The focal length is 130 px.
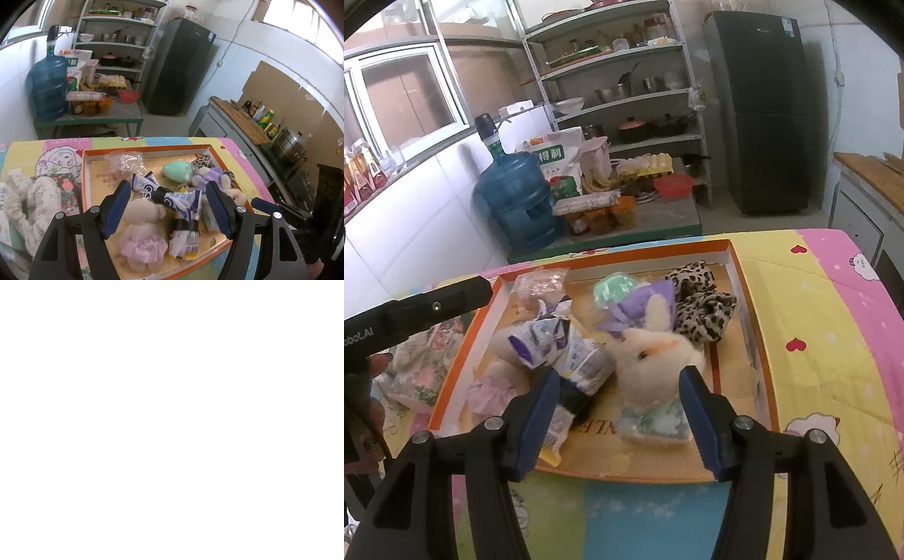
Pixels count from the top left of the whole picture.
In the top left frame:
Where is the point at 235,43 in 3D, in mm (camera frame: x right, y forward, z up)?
(884, 1193, 1392)

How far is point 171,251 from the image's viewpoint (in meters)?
0.140

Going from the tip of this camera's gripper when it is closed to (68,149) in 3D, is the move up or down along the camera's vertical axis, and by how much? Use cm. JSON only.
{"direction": "up", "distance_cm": 3.1}

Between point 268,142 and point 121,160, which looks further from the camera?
point 268,142

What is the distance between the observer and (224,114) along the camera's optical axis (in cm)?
94.6

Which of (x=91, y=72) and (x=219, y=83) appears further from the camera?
(x=219, y=83)

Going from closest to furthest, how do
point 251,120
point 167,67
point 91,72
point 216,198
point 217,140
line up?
point 216,198 < point 217,140 < point 91,72 < point 251,120 < point 167,67

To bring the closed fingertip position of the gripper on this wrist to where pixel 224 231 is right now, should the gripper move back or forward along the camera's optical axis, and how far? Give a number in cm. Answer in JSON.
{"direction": "back", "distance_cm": 6.2}

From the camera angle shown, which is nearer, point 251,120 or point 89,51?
point 89,51

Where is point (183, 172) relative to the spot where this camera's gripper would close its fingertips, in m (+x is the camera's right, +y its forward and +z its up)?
(0.024, 0.098, -0.009)

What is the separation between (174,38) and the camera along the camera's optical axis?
1199mm

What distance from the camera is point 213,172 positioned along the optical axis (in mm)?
221

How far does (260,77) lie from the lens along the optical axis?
1.042 metres

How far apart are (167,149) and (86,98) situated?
2.304ft

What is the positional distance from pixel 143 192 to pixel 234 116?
0.972 m

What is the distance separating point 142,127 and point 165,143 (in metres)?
1.391

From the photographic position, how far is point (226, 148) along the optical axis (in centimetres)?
42.3

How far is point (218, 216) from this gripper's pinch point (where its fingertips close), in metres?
0.062

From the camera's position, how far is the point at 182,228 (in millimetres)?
166

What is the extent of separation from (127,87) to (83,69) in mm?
491

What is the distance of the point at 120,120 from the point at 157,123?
41.44 inches

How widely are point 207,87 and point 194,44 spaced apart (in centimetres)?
68.4

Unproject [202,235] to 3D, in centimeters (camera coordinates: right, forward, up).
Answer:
(5.7, 19.2, -15.4)

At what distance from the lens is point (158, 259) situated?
0.124 metres

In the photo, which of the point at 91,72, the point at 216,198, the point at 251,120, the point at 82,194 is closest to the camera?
the point at 216,198

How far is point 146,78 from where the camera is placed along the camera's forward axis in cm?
192.6

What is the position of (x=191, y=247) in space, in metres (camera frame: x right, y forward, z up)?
(0.030, 0.149, -0.143)
